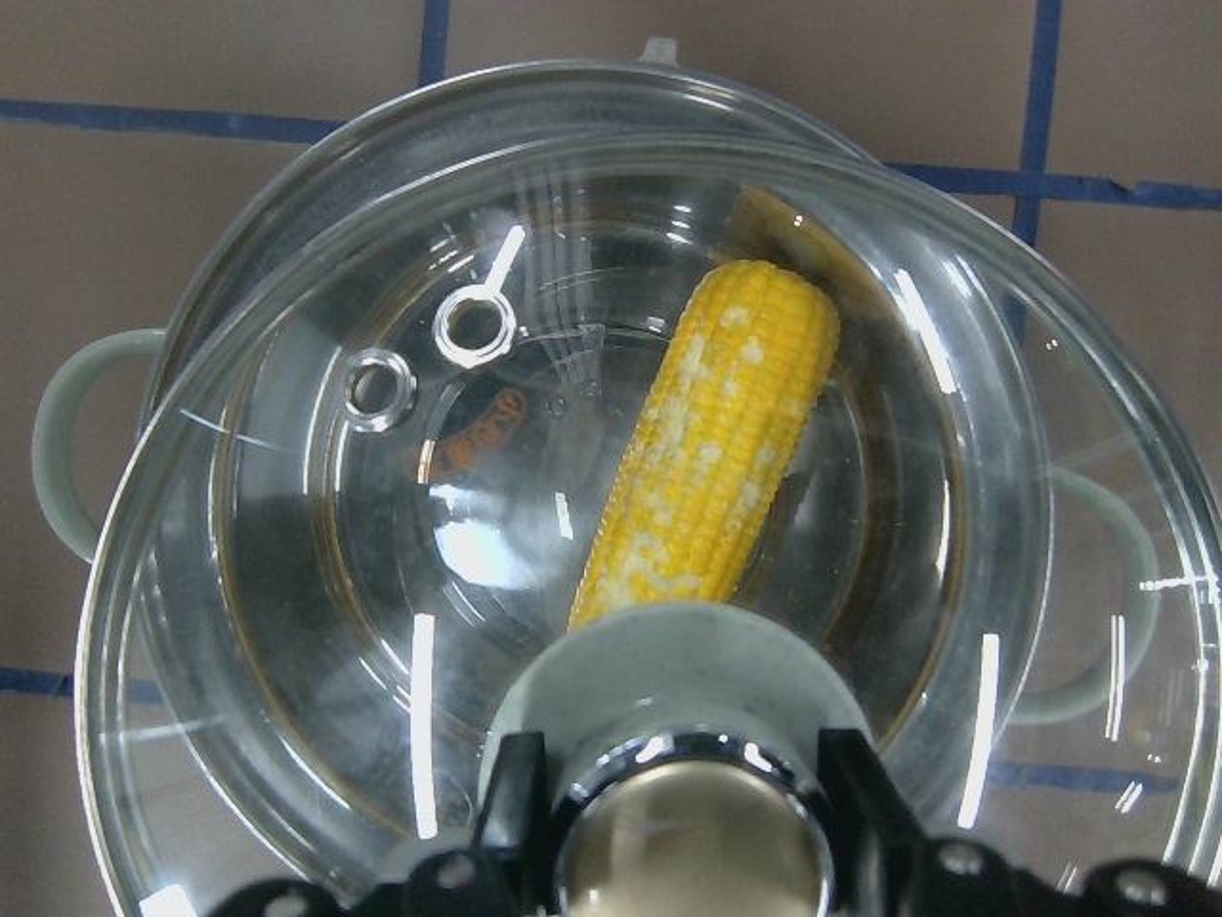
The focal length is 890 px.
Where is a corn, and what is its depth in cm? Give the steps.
Pixel: (745, 371)
Opposite edges: (637, 430), (775, 489)
Size in pixels = √((775 - 637)² + (489 - 430)²) = 150 px
True size ≈ 4.6 cm
Distance from the camera = focal length · true size / size in pixels = 890 · 4.6 / 150 = 27.3 cm
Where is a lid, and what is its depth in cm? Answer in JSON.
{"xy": [358, 507], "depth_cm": 26.4}
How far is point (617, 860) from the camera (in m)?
0.13
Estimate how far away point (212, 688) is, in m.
0.22
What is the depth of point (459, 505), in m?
0.28
